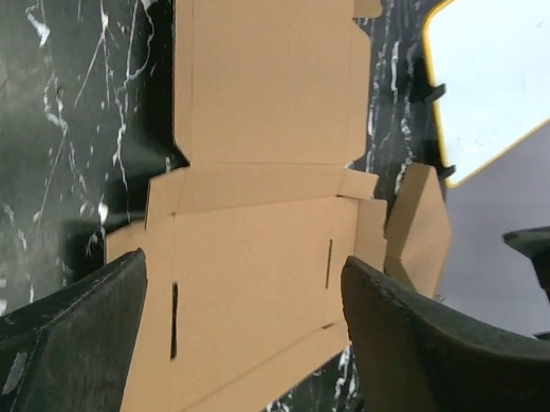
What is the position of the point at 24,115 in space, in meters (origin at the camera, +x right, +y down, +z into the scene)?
(-0.102, -0.037, 0.162)

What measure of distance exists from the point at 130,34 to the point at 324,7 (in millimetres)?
190

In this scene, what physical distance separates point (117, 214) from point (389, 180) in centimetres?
37.4

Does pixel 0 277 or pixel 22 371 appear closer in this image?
pixel 22 371

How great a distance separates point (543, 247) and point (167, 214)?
0.375 metres

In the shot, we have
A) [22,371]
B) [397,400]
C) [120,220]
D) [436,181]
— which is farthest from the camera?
[436,181]

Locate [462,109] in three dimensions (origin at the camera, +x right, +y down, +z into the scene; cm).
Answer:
(24.1, -12.4, 55.0)

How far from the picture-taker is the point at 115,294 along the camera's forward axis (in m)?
0.110

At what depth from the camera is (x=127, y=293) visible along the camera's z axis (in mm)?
121

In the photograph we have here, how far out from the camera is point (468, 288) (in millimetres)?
806

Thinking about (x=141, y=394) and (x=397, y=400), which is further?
(x=141, y=394)

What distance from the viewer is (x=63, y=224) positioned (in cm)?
18.2

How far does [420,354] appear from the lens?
0.079 meters

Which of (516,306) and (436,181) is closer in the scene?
(436,181)

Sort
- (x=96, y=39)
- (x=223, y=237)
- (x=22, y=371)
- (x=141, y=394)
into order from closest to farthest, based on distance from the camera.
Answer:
(x=22, y=371) → (x=96, y=39) → (x=141, y=394) → (x=223, y=237)

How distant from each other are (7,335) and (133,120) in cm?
15.0

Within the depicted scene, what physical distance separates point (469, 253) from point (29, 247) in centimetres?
77.5

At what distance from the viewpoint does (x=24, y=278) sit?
0.558ft

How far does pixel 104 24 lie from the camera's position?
185mm

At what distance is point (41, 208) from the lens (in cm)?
17.2

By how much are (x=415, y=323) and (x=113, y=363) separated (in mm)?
78

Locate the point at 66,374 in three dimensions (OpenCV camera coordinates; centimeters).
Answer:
(-4.2, 3.4, 7.9)

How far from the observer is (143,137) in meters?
0.211
